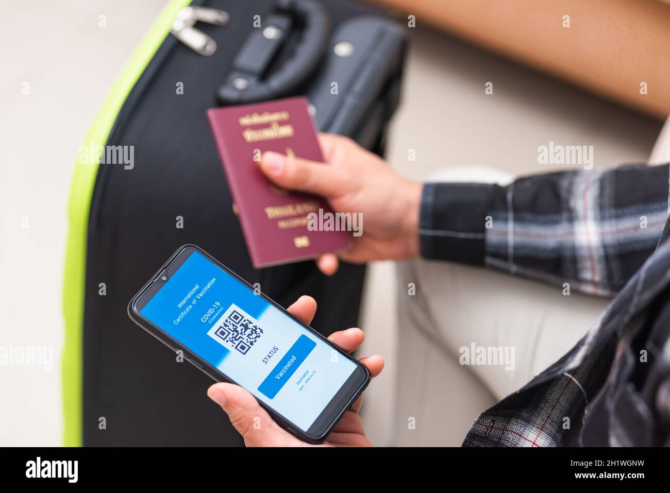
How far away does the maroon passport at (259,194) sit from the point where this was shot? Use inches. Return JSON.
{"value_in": 30.5}
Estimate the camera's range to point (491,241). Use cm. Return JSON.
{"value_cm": 78.6}
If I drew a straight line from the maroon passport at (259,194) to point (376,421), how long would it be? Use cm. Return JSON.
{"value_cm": 30.3}
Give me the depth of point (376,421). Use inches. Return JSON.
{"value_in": 38.6}
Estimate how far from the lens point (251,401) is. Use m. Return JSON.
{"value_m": 0.601}
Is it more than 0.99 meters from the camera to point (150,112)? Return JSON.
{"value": false}
